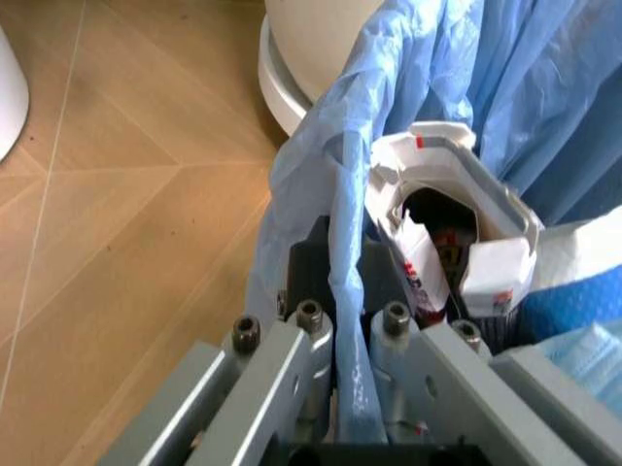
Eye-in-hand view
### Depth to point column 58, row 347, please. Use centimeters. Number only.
39.9

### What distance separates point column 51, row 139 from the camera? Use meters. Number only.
0.524

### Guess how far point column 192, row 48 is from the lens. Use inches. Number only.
26.8

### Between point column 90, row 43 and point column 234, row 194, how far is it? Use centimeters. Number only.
40.4

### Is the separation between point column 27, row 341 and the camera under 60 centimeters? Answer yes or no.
yes

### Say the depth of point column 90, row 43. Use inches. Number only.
24.9

